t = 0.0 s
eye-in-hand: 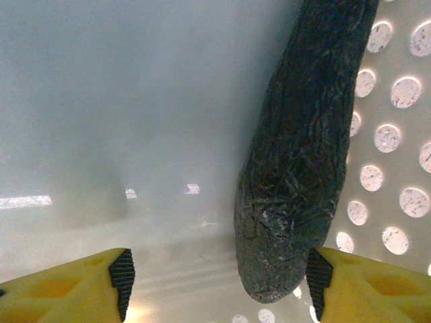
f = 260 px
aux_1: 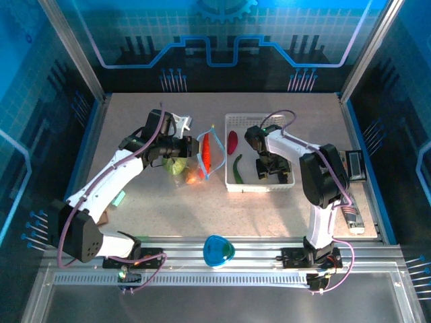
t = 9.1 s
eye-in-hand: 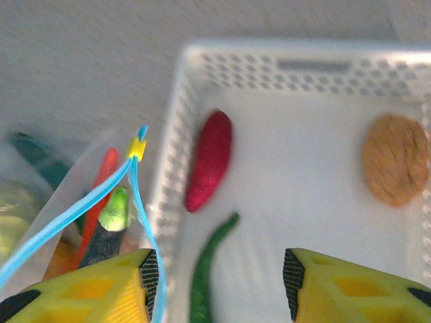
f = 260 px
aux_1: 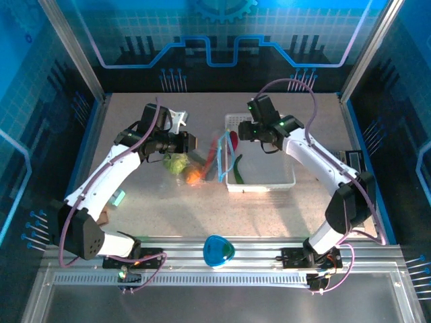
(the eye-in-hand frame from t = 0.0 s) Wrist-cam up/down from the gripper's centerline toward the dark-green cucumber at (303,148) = up
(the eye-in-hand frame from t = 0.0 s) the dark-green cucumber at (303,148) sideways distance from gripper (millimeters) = 27 to the right
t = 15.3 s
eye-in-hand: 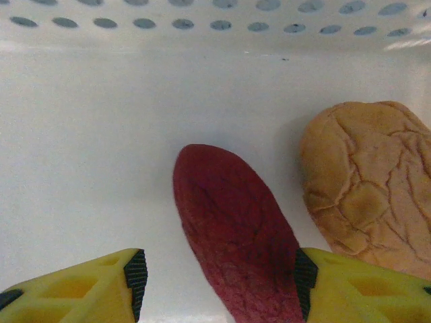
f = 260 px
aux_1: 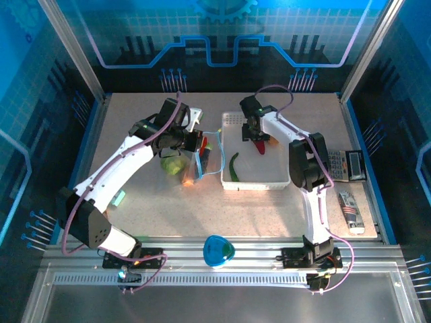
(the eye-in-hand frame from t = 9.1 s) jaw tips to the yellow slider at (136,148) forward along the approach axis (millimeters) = 97
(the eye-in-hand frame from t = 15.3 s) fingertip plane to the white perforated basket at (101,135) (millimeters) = 48
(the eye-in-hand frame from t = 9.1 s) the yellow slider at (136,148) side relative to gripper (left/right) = left
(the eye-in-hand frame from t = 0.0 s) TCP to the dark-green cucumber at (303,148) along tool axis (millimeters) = 11
